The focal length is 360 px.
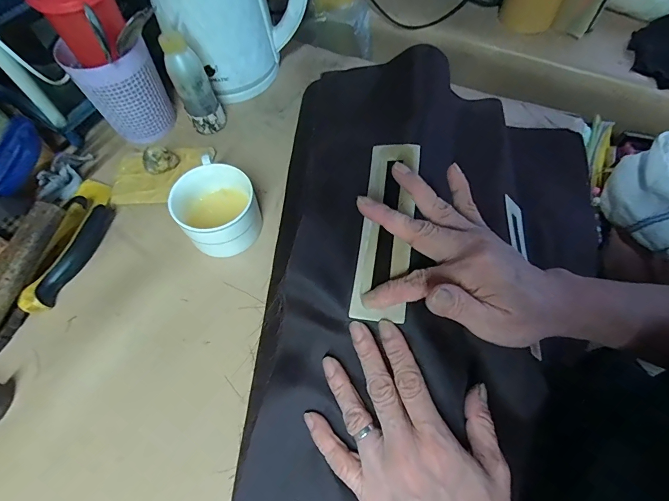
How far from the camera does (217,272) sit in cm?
40.4

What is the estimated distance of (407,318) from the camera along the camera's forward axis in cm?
26.9

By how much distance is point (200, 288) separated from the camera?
15.63 inches

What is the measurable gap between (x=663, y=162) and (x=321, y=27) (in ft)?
1.782

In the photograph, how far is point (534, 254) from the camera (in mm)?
379

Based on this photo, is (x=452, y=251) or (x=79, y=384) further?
(x=79, y=384)

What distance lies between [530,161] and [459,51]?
34.1cm

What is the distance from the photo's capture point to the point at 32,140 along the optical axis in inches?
14.07

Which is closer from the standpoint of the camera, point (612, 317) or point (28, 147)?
point (612, 317)

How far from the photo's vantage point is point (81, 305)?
38.5 centimetres

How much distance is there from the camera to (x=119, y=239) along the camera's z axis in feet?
1.389

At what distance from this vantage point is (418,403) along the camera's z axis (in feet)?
0.786

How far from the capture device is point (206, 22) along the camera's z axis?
17.23 inches

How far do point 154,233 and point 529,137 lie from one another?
19.04 inches

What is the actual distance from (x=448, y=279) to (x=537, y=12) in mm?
612

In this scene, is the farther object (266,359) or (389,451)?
(266,359)

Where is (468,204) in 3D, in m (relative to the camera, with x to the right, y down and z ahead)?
(0.109, -0.037, 0.296)

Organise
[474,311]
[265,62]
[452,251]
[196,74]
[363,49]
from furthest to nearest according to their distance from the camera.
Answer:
[363,49]
[265,62]
[196,74]
[452,251]
[474,311]

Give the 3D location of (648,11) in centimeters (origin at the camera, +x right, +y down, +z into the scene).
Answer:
(54.8, -41.9, 63.4)

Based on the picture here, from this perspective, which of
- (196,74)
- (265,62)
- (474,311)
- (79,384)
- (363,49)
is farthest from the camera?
(363,49)

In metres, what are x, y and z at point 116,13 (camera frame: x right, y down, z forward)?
(-0.240, -0.260, 0.399)

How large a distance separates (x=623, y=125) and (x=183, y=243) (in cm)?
74.2

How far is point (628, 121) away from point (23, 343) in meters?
0.916
